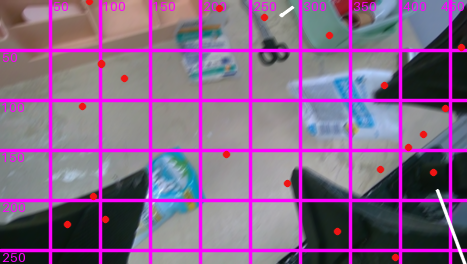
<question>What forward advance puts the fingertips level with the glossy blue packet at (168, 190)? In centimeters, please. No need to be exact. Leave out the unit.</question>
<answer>8</answer>
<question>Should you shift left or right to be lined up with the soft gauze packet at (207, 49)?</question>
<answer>left</answer>
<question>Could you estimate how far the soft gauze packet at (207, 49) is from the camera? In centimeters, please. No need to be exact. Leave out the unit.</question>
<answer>39</answer>
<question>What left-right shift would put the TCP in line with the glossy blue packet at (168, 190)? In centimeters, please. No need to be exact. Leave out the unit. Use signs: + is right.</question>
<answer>-9</answer>
